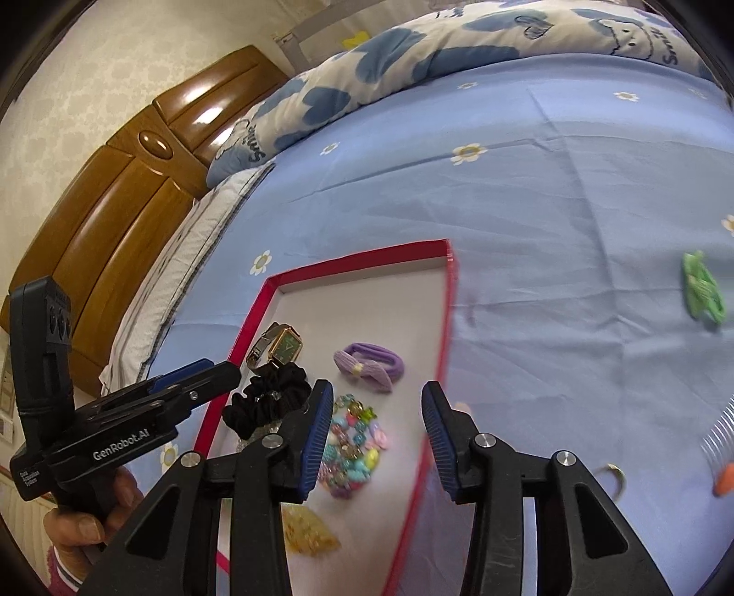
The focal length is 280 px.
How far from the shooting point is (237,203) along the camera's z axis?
0.630m

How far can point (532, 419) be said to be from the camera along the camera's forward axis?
13.3 cm

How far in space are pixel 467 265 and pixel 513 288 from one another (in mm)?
44

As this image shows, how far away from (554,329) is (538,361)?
2.4cm

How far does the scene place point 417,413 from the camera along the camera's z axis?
0.169 meters

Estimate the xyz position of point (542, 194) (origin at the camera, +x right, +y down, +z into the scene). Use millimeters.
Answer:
(152, -109, 204)

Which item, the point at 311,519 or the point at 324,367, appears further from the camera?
the point at 324,367

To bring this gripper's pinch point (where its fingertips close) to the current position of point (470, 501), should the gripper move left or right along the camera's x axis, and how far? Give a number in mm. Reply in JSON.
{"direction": "right", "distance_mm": 27}

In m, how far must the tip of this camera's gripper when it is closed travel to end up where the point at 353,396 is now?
0.071

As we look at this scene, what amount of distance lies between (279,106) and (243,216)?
422mm

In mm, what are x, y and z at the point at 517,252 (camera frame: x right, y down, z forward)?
(110, -48, 192)

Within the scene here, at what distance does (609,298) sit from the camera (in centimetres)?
13.7

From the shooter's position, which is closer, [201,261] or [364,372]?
[364,372]

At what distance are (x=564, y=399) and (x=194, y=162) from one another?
1261 mm

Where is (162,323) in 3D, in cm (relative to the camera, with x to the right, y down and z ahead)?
(-45.2, 1.8, 48.6)

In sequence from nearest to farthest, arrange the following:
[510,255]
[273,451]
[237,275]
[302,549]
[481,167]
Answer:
[273,451] → [302,549] → [510,255] → [481,167] → [237,275]

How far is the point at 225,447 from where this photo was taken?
9.03 inches

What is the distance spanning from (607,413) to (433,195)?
0.834 ft

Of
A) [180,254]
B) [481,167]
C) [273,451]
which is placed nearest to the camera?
[273,451]

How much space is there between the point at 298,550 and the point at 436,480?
9.7cm

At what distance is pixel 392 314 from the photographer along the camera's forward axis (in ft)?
0.728

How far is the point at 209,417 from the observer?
22.9 cm

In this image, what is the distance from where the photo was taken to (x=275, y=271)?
1.166ft

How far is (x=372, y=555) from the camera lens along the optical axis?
12.5 centimetres

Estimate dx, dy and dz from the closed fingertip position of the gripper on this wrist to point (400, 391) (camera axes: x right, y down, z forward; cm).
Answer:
(1.7, 1.4, 5.4)

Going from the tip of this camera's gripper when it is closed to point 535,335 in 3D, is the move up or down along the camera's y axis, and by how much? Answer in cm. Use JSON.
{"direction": "up", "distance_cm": 2.4}

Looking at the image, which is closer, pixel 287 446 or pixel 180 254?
pixel 287 446
